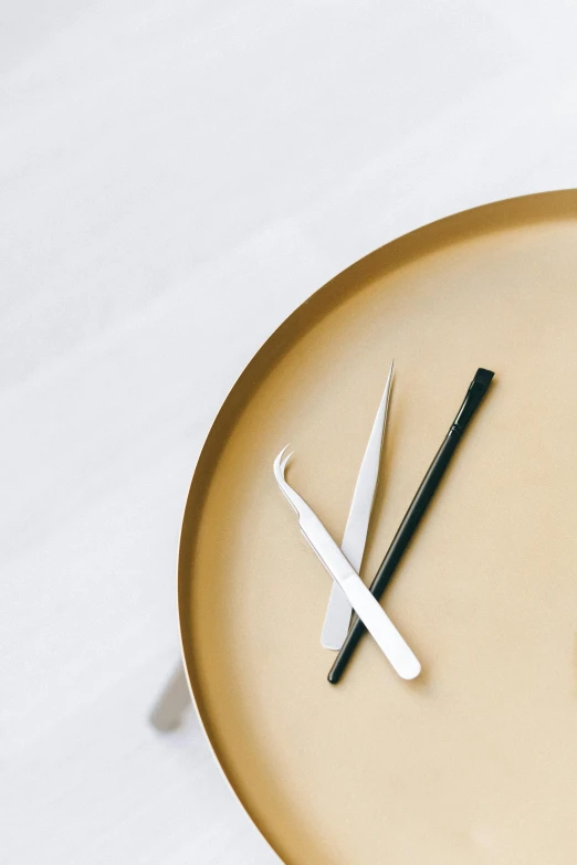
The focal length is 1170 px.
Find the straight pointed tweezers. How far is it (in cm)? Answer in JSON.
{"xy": [356, 525], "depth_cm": 54.0}
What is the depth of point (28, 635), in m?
0.620
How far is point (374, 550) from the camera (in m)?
0.541
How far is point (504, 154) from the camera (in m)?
0.658
